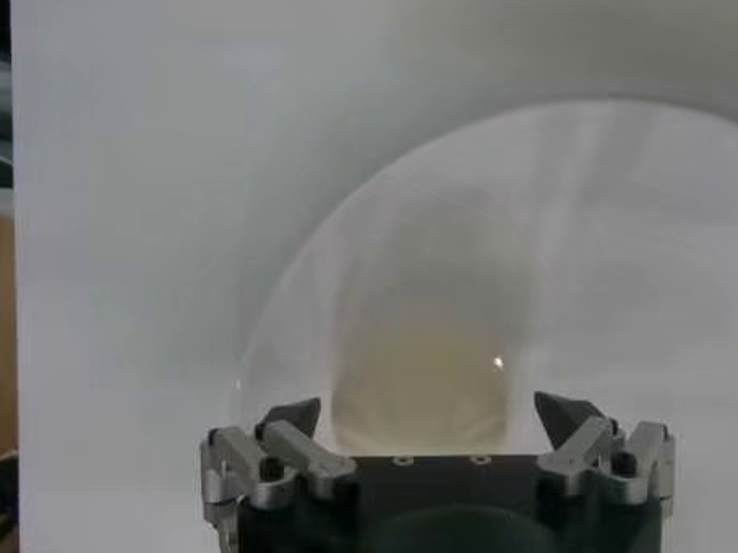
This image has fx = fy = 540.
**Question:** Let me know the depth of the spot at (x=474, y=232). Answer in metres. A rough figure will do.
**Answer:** Roughly 0.23 m.

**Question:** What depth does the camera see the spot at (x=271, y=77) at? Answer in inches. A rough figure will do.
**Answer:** Roughly 10 in.

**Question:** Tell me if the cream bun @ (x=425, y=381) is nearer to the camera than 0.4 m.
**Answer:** Yes.

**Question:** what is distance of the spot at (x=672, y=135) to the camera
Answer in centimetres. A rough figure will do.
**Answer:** Roughly 21 cm.

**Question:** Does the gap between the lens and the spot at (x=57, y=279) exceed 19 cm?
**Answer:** Yes.

